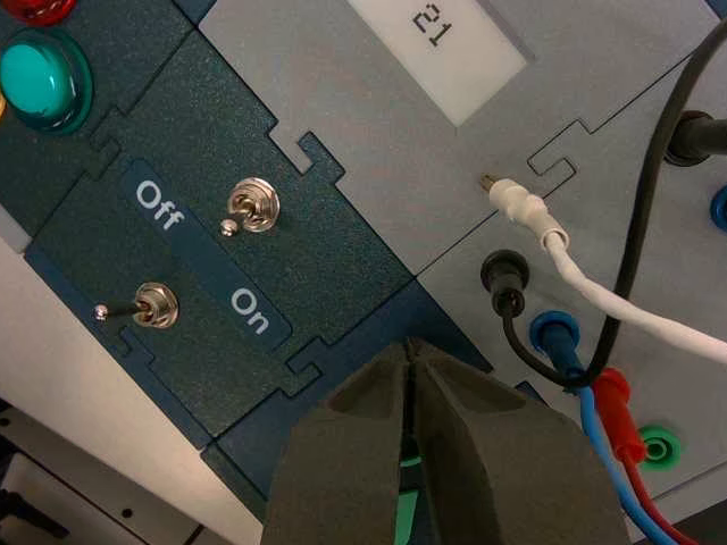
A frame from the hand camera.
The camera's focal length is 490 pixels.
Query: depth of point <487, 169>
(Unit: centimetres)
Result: It's about 13.4 cm away.
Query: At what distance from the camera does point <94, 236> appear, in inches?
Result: 6.7 in.
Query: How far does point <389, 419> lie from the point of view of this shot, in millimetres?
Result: About 86 mm.
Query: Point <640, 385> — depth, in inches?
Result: Approximately 5.4 in.
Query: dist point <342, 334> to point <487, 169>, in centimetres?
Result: My estimate is 6.8 cm.
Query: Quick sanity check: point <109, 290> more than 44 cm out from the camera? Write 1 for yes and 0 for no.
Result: 0
